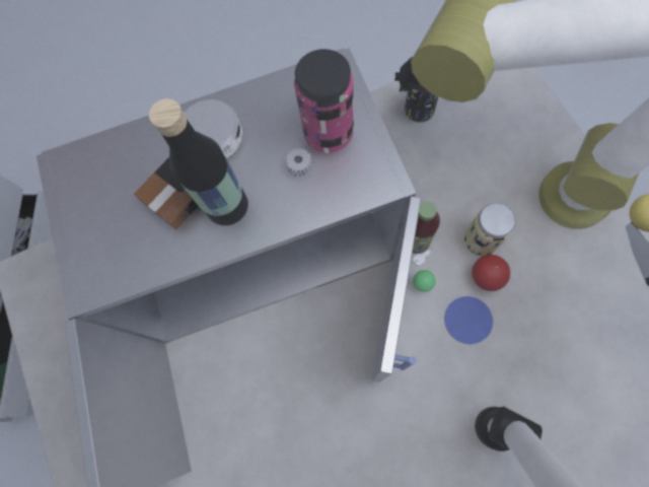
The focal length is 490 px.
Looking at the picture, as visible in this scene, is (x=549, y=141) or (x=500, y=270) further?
(x=549, y=141)

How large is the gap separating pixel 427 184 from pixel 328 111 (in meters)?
0.486

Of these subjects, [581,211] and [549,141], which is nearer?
[581,211]

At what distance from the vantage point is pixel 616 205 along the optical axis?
0.849 metres

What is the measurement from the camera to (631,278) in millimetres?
941

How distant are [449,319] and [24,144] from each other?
2.038 metres

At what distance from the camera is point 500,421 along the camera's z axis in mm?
756

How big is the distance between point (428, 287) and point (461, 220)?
0.169 meters

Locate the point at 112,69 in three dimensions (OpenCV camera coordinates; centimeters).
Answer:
(-96.1, -78.7, 223.4)

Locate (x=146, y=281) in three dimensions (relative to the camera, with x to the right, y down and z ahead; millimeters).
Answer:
(-236, 50, 654)

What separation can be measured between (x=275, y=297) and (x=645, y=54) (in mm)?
686

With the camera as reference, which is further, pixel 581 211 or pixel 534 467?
pixel 581 211

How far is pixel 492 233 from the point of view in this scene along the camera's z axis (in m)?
0.859

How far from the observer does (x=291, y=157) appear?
675 mm

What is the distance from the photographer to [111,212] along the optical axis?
2.256 feet

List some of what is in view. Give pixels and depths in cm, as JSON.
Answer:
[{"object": "jar", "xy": [326, 99], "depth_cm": 57.1}, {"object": "gear", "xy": [296, 158], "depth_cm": 68.2}, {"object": "ball", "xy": [424, 280], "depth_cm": 92.2}]

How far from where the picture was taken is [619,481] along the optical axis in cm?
84.0

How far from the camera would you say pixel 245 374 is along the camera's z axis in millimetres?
932
